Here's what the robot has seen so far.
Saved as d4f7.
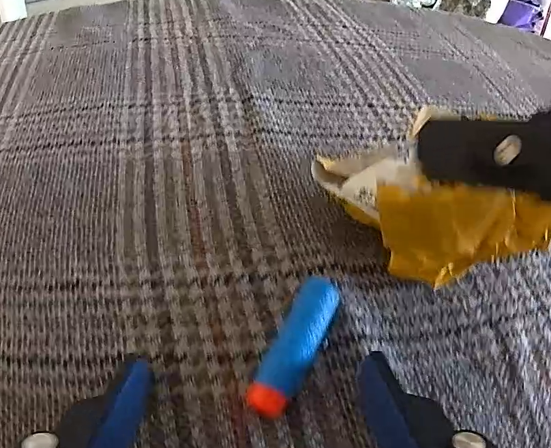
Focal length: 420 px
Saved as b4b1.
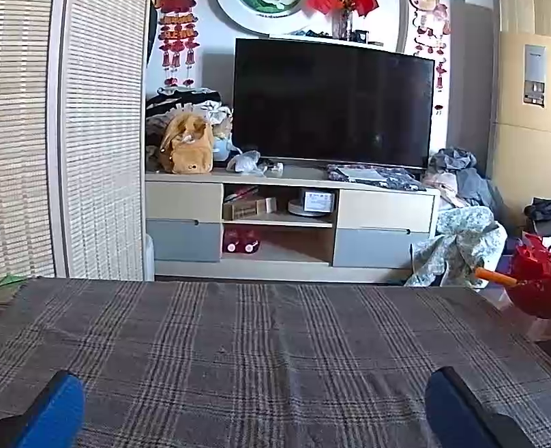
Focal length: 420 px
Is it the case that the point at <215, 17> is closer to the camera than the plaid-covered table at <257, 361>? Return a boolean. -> False
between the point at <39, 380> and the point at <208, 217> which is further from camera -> The point at <208, 217>.
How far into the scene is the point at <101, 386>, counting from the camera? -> 47.9 cm.
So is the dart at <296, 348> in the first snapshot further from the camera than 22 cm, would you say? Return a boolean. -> False
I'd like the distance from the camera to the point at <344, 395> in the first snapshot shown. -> 12.1 cm.
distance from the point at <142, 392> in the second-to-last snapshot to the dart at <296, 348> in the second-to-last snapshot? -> 4.6 cm.
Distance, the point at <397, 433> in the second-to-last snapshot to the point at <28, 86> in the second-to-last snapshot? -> 24.6 cm.
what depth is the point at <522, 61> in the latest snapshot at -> 185.5 cm.
